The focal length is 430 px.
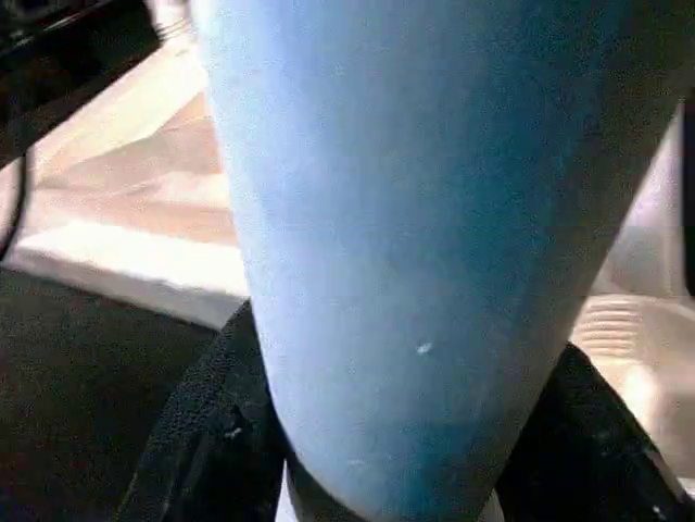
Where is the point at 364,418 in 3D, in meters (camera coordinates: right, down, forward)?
(0.002, 0.021, 0.060)

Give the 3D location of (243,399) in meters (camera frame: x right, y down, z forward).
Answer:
(-0.016, 0.021, 0.068)

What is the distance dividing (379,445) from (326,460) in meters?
0.011

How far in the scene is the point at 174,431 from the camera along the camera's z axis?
0.062 metres

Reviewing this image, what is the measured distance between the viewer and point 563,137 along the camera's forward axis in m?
0.038

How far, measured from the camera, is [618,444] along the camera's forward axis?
6.0cm

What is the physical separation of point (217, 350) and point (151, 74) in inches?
19.86

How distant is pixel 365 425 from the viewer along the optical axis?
0.061 metres

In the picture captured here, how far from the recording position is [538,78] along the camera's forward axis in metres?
0.035

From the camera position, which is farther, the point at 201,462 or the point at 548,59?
the point at 201,462

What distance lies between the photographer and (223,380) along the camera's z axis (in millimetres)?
69

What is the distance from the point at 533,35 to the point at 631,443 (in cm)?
5.7

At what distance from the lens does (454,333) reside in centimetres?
4.9

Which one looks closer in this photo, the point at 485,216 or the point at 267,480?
the point at 485,216

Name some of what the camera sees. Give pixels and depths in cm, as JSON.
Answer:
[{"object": "tube", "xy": [414, 218], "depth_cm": 4.2}]

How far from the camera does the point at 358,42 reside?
0.035m

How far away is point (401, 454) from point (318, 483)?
0.060 ft

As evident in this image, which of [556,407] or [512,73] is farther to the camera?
[556,407]
